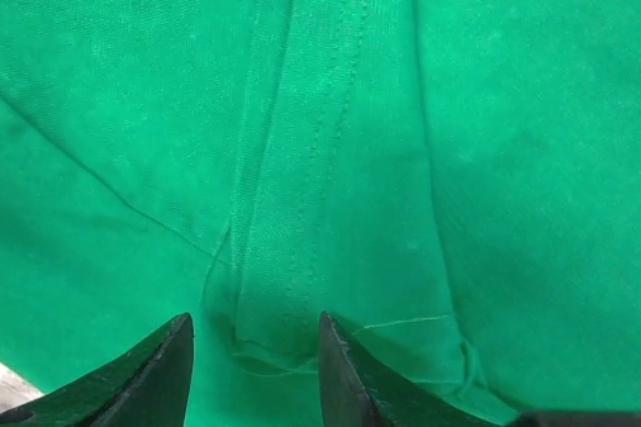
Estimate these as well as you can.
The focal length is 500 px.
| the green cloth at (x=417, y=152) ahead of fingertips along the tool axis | 0.041 m |
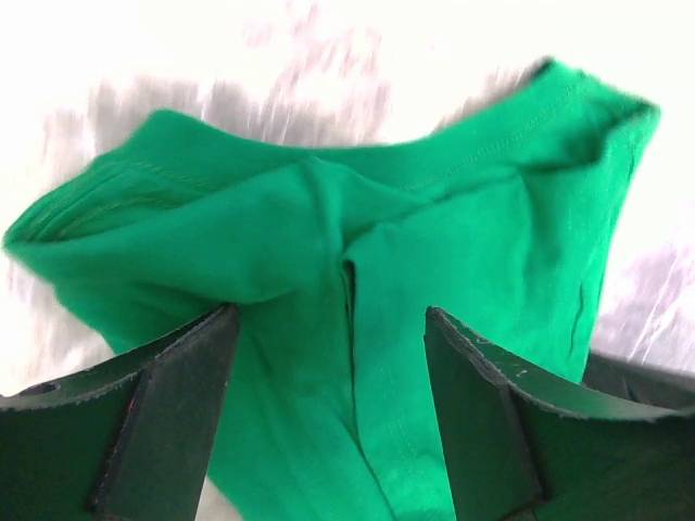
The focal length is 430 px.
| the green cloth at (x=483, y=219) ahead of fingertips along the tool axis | 0.059 m |
